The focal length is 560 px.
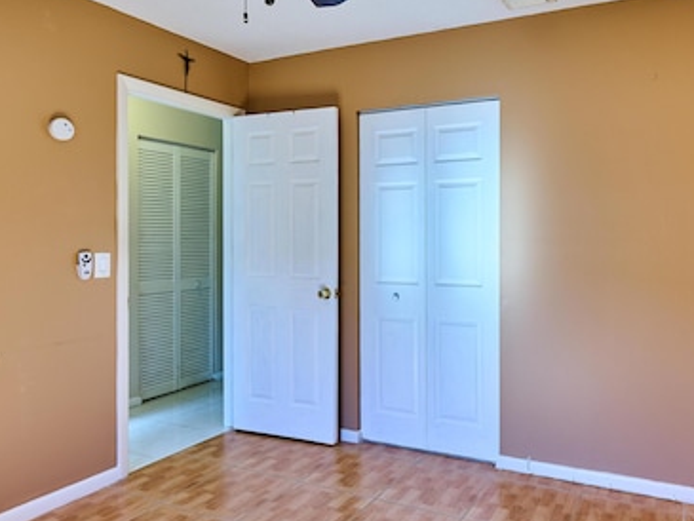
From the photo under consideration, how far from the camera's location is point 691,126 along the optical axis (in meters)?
2.48

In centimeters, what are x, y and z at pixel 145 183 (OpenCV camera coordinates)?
(-155, -62, 460)

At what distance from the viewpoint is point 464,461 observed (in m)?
3.25

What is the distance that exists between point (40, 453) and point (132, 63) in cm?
203

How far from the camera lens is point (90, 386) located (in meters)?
3.09

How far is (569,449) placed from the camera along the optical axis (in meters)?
2.89

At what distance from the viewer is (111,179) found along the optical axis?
3.14 m

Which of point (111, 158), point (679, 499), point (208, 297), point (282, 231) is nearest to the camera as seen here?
point (679, 499)

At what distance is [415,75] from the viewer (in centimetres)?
329

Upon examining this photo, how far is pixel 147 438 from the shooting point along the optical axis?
3888 millimetres

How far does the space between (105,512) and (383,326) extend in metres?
1.69

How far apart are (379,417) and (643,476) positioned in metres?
1.54

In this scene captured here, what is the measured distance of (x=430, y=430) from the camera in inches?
133

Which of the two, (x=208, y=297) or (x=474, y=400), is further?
(x=208, y=297)

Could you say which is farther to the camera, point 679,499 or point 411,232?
point 411,232

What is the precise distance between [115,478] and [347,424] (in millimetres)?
1308

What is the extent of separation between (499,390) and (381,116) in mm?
1779

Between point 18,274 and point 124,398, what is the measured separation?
2.88 feet

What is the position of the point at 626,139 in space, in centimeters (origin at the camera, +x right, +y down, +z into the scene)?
(143, -62, 265)

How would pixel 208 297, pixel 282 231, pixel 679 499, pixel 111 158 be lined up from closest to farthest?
1. pixel 679 499
2. pixel 111 158
3. pixel 282 231
4. pixel 208 297

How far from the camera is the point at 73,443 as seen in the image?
303 centimetres

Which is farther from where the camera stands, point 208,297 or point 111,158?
point 208,297

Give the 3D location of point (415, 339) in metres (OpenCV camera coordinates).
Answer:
(0.44, 0.47, 3.39)
